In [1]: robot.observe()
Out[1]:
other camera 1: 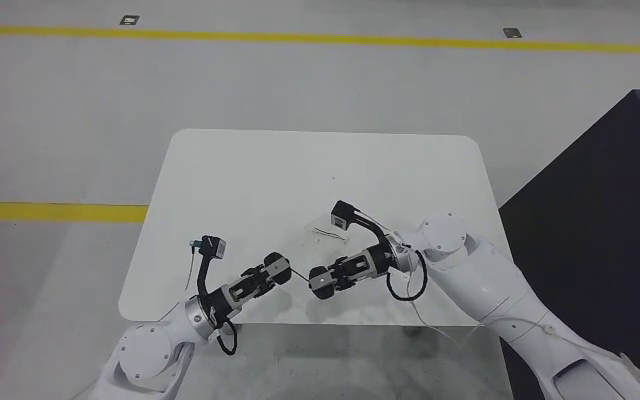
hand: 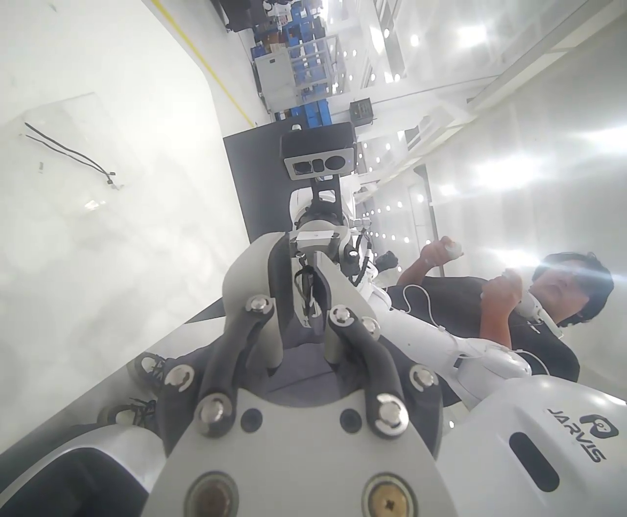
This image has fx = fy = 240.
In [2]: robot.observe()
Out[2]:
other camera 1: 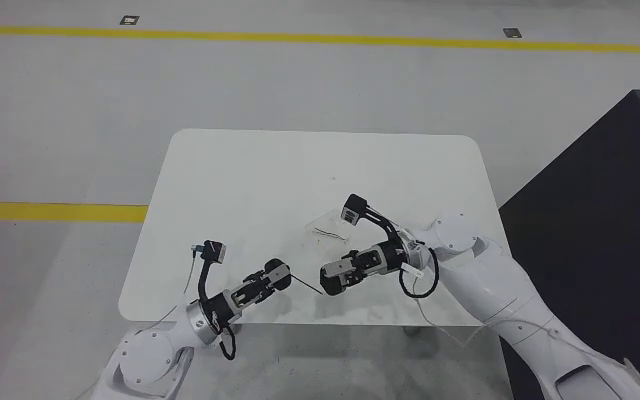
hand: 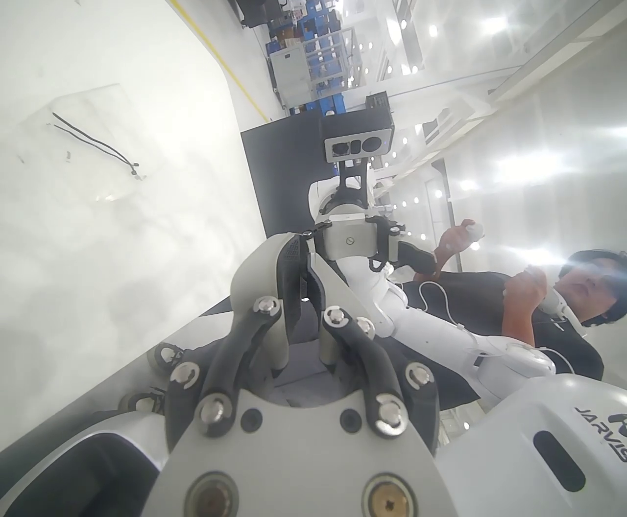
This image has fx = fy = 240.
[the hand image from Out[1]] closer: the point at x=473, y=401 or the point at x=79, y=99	The point at x=79, y=99
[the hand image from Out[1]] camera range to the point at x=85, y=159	25 cm
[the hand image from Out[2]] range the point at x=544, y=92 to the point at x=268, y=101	447 cm
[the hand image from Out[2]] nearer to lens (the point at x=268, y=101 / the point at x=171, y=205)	The point at x=171, y=205
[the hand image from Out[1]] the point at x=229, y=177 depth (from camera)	68 cm
